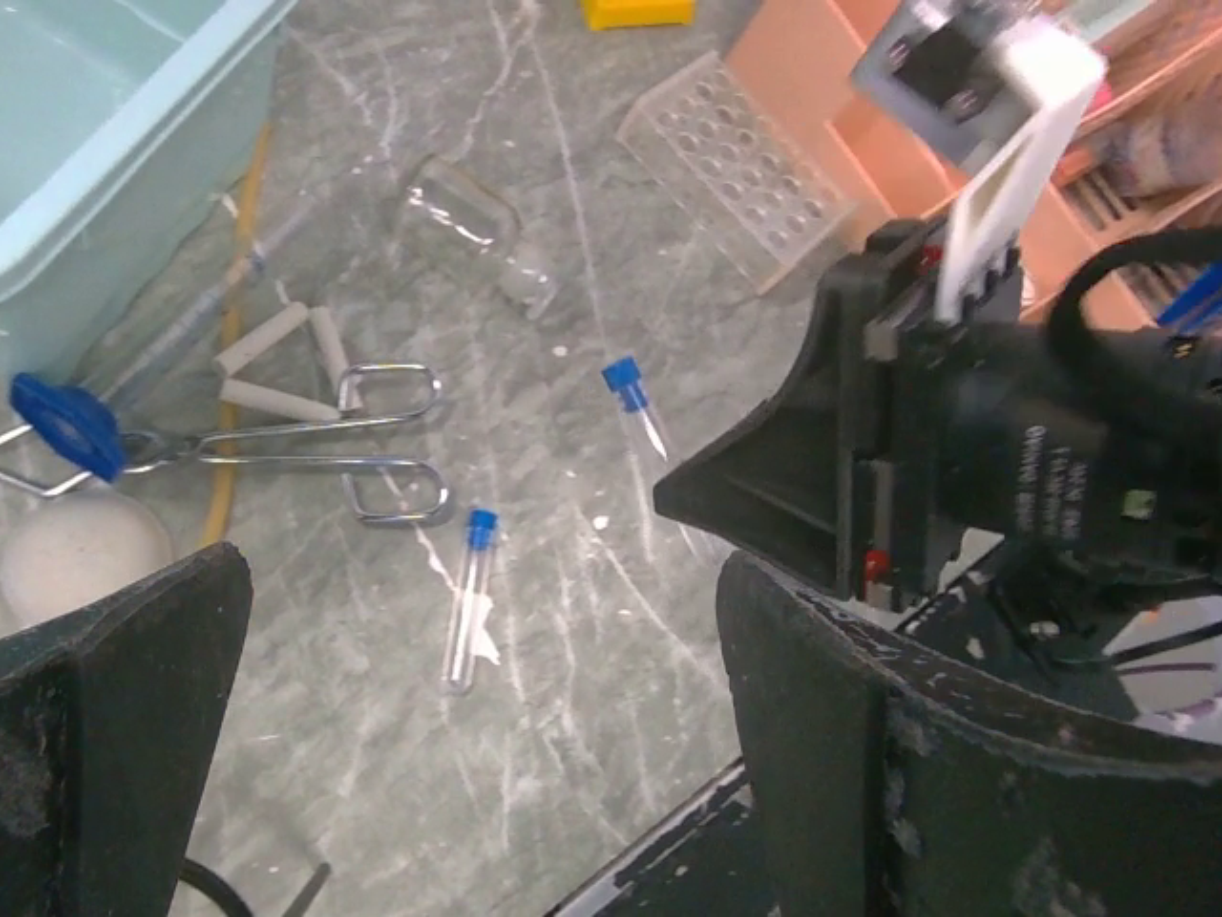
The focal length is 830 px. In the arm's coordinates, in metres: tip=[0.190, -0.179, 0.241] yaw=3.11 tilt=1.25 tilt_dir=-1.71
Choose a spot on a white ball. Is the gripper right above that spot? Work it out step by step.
White ball: at (79, 554)
Spot straight below the gripper: (333, 675)
Gap right in the image ≈ -0.106 m
Gap up in the image ≈ 0.041 m
Image right, in the arm's axes = (cos(yaw), sin(yaw)) = (cos(3.11), sin(3.11)) = (-1.000, 0.032)
Image up, in the arm's axes = (-sin(yaw), cos(yaw)) = (-0.032, -1.000)
Move = gap right * image right + gap up * image up = -0.106 * (-1.000, 0.032) + 0.041 * (-0.032, -1.000) = (0.105, -0.044) m
Goal = tip + move = (0.190, -0.179) + (0.105, -0.044) = (0.295, -0.223) m
Distance to move = sqrt(0.105^2 + (-0.044)^2) = 0.114 m
Lined up (within 0.02 m)? 0.114 >= 0.02, so no
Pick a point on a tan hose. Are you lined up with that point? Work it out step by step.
Tan hose: at (230, 413)
Spot straight below the gripper: (333, 675)
Gap right in the image ≈ -0.058 m
Gap up in the image ≈ 0.114 m
Image right, in the arm's axes = (cos(yaw), sin(yaw)) = (cos(3.11), sin(3.11)) = (-1.000, 0.032)
Image up, in the arm's axes = (-sin(yaw), cos(yaw)) = (-0.032, -1.000)
Move = gap right * image right + gap up * image up = -0.058 * (-1.000, 0.032) + 0.114 * (-0.032, -1.000) = (0.054, -0.116) m
Goal = tip + move = (0.190, -0.179) + (0.054, -0.116) = (0.244, -0.295) m
Distance to move = sqrt(0.054^2 + (-0.116)^2) = 0.128 m
Lined up (within 0.02 m)? 0.128 >= 0.02, so no
